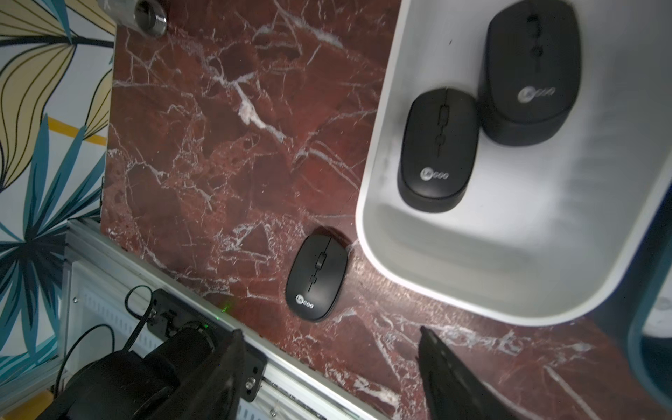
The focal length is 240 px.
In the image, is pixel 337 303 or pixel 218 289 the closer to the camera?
pixel 337 303

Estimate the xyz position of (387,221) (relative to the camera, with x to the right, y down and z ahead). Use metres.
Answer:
(0.056, 0.012, 0.236)

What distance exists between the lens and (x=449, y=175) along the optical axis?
0.190 metres

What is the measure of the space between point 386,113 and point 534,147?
0.414 feet

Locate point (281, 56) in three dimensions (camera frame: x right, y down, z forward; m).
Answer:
(-0.053, -0.150, 0.249)

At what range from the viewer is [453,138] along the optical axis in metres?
0.187

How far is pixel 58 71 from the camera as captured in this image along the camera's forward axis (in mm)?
336

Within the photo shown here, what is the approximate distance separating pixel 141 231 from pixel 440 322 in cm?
41.8

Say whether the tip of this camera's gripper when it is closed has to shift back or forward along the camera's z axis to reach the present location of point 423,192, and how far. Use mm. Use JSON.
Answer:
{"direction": "forward", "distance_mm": 102}

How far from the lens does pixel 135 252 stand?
1.189 feet

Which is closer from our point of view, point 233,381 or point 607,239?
point 233,381

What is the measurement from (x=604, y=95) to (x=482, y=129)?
0.080m

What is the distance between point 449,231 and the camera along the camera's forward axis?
224mm

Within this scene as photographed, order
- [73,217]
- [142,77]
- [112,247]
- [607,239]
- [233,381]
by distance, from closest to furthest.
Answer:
1. [233,381]
2. [607,239]
3. [142,77]
4. [112,247]
5. [73,217]

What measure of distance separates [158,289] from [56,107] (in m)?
0.292

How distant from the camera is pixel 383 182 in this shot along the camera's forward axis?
230 mm

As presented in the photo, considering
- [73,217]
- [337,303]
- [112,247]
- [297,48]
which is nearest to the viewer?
[297,48]

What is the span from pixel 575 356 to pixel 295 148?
320 mm

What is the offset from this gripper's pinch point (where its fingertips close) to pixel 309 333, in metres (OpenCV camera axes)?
(-0.027, 0.091, 0.193)

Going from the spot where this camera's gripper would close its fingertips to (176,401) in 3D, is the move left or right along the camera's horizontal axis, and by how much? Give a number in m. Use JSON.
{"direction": "left", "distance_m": 0.041}

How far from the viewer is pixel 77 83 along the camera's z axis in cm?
35.3

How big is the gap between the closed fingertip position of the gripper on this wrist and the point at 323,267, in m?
0.149

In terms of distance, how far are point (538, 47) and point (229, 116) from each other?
28.9 centimetres

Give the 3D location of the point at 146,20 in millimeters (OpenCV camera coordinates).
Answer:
(-215, -203, 272)

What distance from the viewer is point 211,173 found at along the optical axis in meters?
0.298

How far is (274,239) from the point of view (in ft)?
0.931

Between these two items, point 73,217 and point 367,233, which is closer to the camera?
point 367,233
